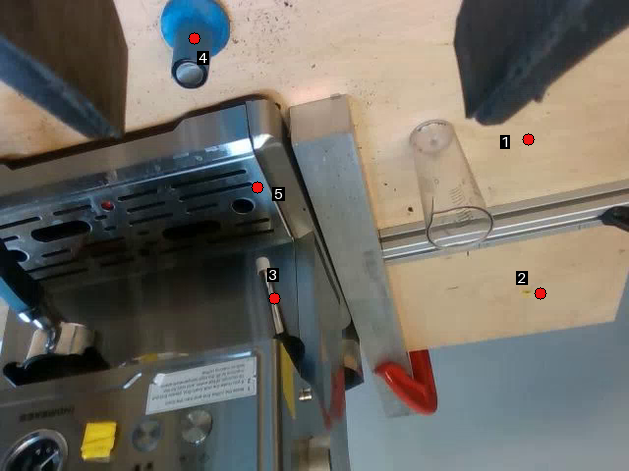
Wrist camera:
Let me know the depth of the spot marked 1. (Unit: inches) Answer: 21.7 in or so.
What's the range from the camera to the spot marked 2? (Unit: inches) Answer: 29.0 in from the camera.
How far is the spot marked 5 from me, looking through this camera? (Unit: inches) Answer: Maybe 19.8 in.
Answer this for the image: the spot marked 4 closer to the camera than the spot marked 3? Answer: yes
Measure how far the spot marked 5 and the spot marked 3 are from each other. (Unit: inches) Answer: 3.8 in
